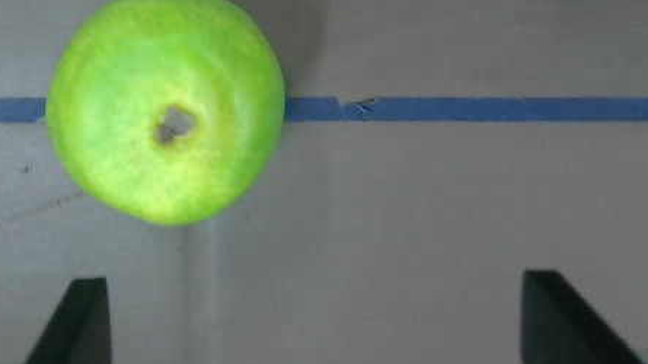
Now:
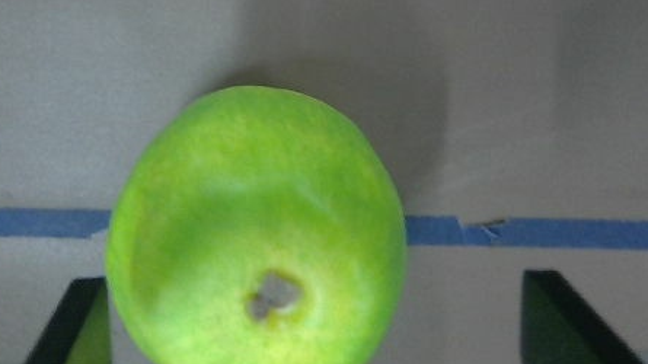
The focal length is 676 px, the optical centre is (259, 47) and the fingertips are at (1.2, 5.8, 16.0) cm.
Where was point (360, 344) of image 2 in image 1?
[242, 162]
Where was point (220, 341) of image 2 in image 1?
[134, 161]
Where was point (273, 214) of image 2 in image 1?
[173, 61]
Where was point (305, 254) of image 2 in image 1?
[197, 91]
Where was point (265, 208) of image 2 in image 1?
[167, 57]
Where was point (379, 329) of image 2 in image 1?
[258, 155]
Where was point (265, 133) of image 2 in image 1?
[168, 5]
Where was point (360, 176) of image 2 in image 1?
[242, 39]
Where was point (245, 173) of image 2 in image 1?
[151, 33]
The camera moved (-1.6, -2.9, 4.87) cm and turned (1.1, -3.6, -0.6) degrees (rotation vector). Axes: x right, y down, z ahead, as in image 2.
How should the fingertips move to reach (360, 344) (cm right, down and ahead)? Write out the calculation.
Same point in image 1: (242, 162)
Lens distortion: small
Corrected for the turn = (242, 162) rotated by (-1.1, 3.6, 0.6) degrees = (283, 175)
Disparity in y = 175 - 344 = -169 px
Pixels from centre = 175 - 47 = 128 px
Depth = (focal length × move down - pixels from centre × move ahead) / disparity = (676 × (-2.9) - 128 × 4.87) / (-169) = (-1960.4 - 623.36) / (-169) = -2583.76 / (-169) = 15.3 cm
Right of the camera = (x - centre x) × depth / focal length = (360 - 259) × 15.3 / 676 = 2.3 cm
Down from the camera = (y - centre y) × depth / focal length = (344 - 47) × 15.3 / 676 = 6.7 cm
From the fingertips = (right, down, depth) - fingertips = (2.3, 6.7, 15.3) - (1.2, 5.8, 16.0) = (1.1, 0.9, -0.7) cm
Between the fingers? yes
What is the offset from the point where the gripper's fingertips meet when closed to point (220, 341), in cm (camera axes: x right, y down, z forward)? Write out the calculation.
Same point in image 1: (134, 161)
Lens distortion: small
Corrected for the turn = (134, 161) rotated by (-1.1, 3.6, 0.6) degrees = (176, 172)
Disparity in y = 172 - 341 = -169 px
Pixels from centre = 172 - 47 = 125 px
Depth = (focal length × move down - pixels from centre × move ahead) / disparity = (676 × (-2.9) - 125 × 4.87) / (-169) = (-1960.4 - 608.75) / (-169) = -2569.15 / (-169) = 15.2 cm
Right of the camera = (x - centre x) × depth / focal length = (220 - 259) × 15.2 / 676 = -0.9 cm
Down from the camera = (y - centre y) × depth / focal length = (341 - 47) × 15.2 / 676 = 6.6 cm
From the fingertips = (right, down, depth) - fingertips = (-0.9, 6.6, 15.2) - (1.2, 5.8, 16.0) = (-2.1, 0.8, -0.8) cm
Between the fingers? maybe
